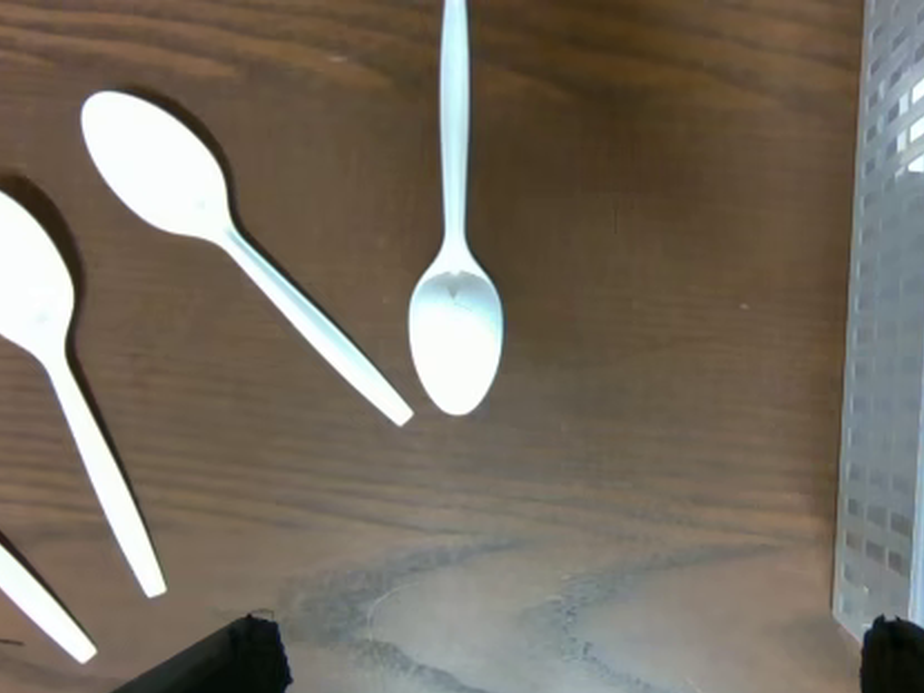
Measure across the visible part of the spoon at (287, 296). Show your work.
Actual size ≈ 17.5 cm
Edges: (89, 98), (408, 417)
Size in the image = √((408 - 89)² + (417 - 98)²) = 451 px
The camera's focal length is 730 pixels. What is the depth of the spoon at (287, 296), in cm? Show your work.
Distance = focal length · actual size / size in the image = 730 · 17.5 / 451 = 28.3 cm
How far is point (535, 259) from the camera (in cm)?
29.6
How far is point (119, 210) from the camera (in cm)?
28.6
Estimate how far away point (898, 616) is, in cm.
23.7
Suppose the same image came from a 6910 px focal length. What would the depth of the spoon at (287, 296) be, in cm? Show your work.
Distance = focal length · actual size / size in the image = 6910 · 17.5 / 451 = 268.1 cm
